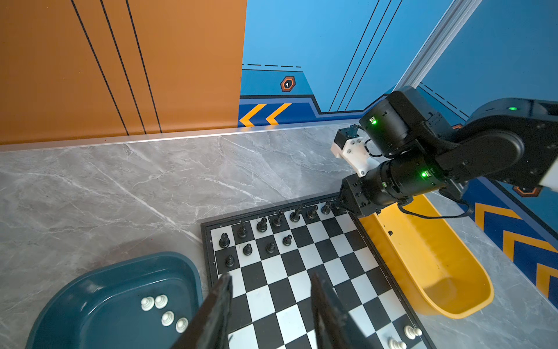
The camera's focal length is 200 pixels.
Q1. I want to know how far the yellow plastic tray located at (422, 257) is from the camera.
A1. 16.5 in

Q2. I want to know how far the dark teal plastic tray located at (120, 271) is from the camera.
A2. 10.0 in

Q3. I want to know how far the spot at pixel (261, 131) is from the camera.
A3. 22.3 in

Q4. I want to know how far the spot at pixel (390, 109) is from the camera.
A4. 9.7 in

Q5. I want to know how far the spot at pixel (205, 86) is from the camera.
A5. 18.3 in

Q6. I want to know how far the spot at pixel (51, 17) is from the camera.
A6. 12.0 in

